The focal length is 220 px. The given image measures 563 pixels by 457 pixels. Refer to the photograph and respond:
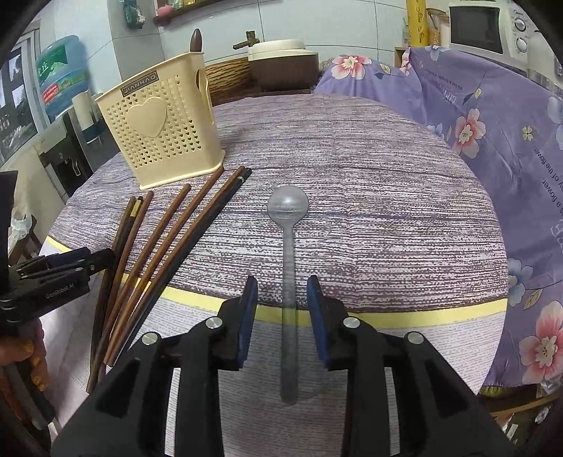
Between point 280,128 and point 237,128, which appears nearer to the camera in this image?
point 280,128

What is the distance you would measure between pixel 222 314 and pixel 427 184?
0.748 feet

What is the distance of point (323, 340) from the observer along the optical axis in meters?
0.073

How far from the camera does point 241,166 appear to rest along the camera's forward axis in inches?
9.67

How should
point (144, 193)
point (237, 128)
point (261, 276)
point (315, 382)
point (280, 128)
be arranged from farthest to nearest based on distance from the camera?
point (237, 128)
point (280, 128)
point (144, 193)
point (261, 276)
point (315, 382)

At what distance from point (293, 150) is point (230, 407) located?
0.909 ft

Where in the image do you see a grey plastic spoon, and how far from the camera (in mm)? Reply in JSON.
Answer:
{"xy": [288, 207], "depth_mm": 184}

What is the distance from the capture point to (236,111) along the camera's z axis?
0.457 meters

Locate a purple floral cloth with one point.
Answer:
(493,116)

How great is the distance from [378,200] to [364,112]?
26.9cm

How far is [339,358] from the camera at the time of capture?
63 millimetres

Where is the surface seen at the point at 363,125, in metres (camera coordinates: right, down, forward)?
(0.134, -0.167, 0.311)

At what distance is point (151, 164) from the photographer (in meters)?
0.241

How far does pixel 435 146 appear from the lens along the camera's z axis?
249 mm

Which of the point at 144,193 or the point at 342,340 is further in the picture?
the point at 144,193

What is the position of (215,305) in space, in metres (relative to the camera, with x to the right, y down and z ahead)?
(-0.045, 0.053, 0.135)

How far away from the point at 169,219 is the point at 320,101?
1.380 feet

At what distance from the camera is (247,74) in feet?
2.253

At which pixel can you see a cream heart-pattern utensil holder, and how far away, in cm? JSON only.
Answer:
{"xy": [158, 130], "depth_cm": 20.7}

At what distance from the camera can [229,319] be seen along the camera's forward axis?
0.269 feet
